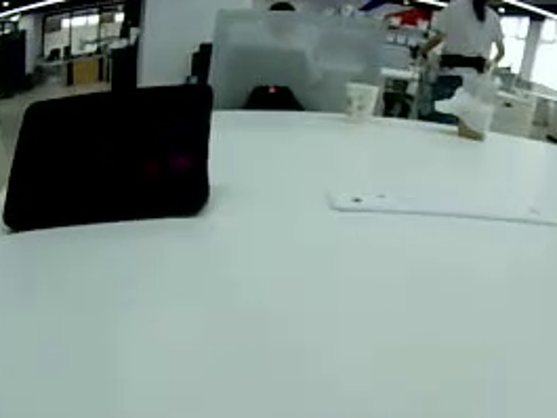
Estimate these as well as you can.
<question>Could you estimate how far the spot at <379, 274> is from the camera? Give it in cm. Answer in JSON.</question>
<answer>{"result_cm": 34.4}</answer>
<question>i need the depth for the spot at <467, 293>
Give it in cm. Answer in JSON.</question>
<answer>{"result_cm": 32.1}</answer>
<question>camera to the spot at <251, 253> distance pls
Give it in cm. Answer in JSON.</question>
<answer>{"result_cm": 37.2}</answer>
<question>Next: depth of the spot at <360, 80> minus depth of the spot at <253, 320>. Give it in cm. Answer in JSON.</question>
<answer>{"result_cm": 84.2}</answer>
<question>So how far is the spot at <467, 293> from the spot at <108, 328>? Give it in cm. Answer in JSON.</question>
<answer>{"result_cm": 26.9}</answer>
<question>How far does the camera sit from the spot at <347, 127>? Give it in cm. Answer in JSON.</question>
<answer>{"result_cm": 89.8}</answer>
